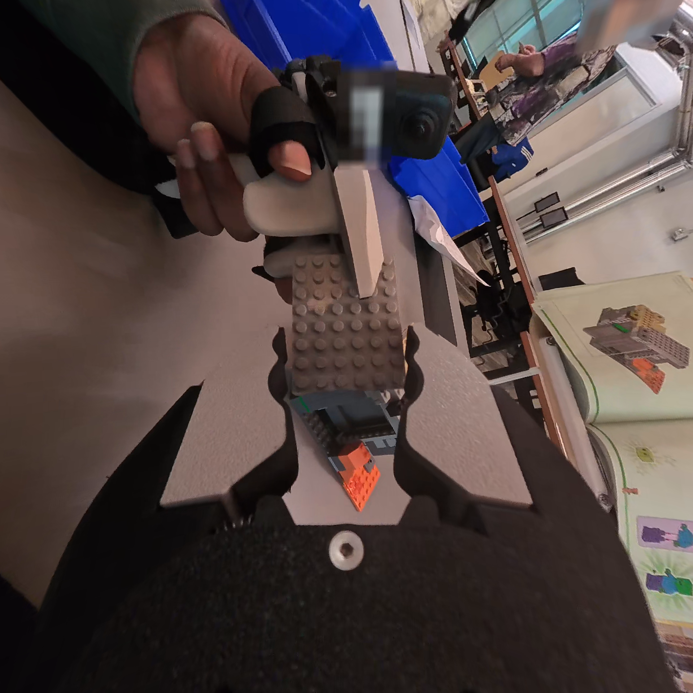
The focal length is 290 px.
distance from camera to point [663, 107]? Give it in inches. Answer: 138.9 inches
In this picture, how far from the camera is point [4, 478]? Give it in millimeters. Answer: 131 millimeters
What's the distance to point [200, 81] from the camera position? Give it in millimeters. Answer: 150 millimeters
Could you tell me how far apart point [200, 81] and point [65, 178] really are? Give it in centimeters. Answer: 11.1 centimeters
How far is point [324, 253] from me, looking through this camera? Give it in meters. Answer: 0.156 meters
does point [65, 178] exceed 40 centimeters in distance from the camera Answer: no
